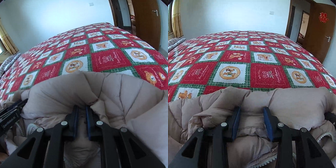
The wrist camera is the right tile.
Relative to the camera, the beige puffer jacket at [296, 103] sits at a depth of 101 mm.
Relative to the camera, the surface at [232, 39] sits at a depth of 381 mm.
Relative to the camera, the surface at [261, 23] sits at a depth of 1250 mm.
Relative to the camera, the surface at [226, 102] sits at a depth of 96 mm.
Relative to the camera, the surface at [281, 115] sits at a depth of 96 mm.
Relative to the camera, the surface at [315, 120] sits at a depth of 80 mm.
